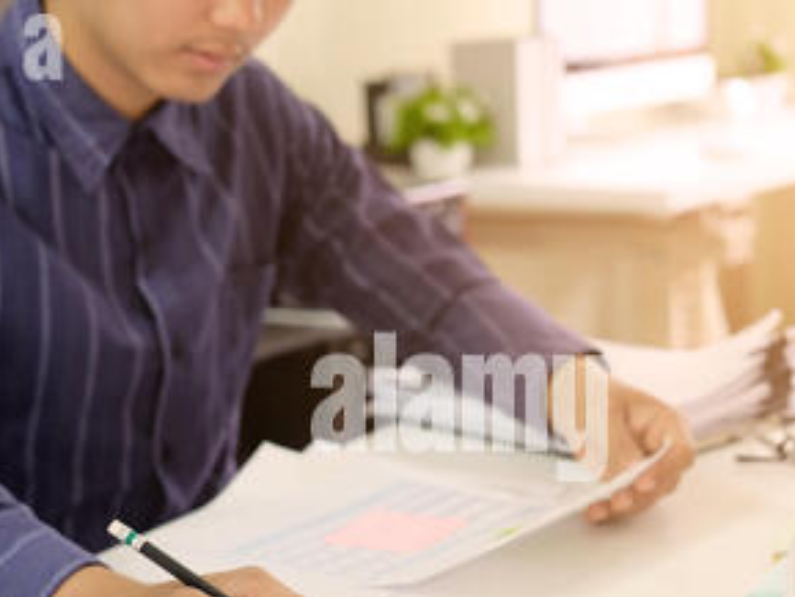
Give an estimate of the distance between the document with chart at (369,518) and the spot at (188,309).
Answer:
0.28m
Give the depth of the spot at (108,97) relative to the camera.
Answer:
1.58m
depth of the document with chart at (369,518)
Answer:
1.42m
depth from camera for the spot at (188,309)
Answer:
1.64m
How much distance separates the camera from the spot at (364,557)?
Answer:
1.36m
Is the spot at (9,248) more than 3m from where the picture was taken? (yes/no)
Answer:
no
